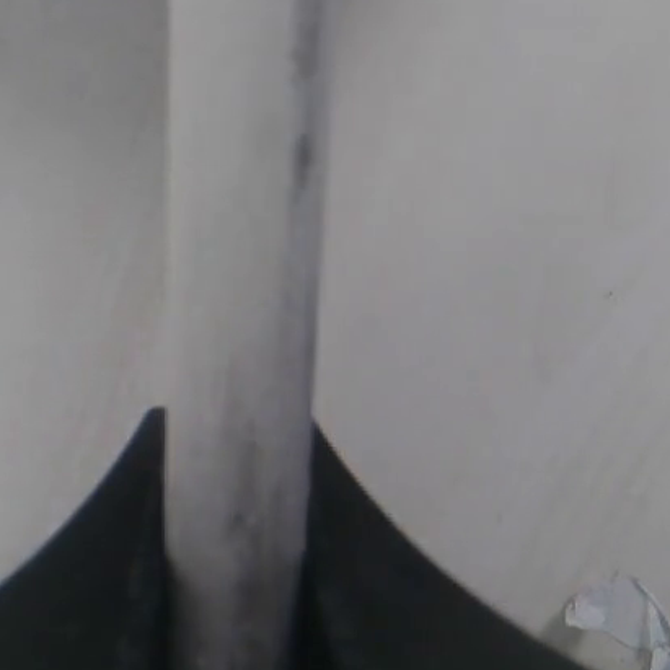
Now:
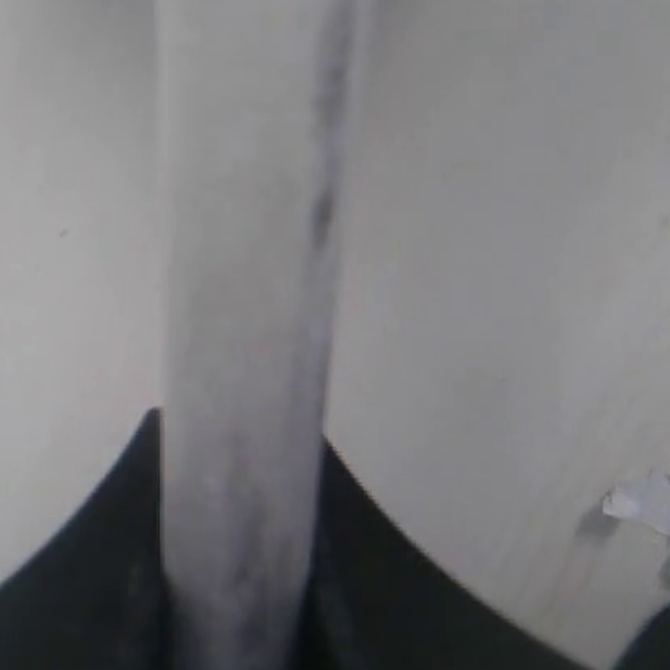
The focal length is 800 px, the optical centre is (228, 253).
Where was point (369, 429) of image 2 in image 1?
hidden
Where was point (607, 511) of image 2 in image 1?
[570, 621]
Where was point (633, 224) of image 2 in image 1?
[577, 298]
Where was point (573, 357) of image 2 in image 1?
[523, 446]
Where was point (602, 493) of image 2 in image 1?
[563, 600]
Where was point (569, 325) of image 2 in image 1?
[517, 410]
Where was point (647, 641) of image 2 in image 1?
out of view
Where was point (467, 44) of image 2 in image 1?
[395, 110]
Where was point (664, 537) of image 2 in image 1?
[632, 650]
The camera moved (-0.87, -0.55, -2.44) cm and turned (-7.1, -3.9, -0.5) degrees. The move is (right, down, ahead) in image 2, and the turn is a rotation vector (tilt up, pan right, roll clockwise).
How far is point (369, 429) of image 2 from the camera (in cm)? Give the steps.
Same point in image 1: hidden, so can't triangulate
Estimated depth ≈ 28.2 cm
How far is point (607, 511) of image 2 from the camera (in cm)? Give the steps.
Same point in image 1: (570, 621)
Lens distortion: small
With the camera's turn undone = (570, 621) rotated by (7.1, 3.9, 0.5) degrees = (615, 519)
Shift in x = 615 - 607 = 8 px, too small to triangulate
Estimated depth ≈ 27.2 cm
